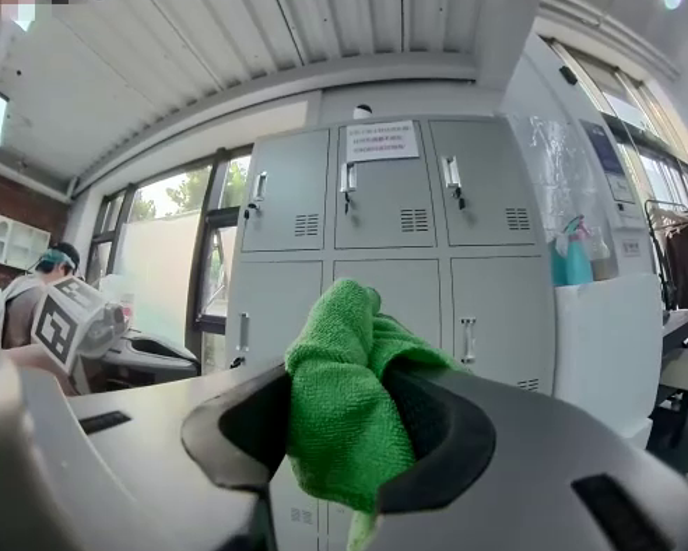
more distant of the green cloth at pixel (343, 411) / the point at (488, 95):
The point at (488, 95)
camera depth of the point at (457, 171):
0.529 m
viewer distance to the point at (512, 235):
0.479 m
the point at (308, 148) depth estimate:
0.629 m
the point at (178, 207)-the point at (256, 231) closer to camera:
The point at (256, 231)
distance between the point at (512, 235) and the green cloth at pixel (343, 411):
0.632 m
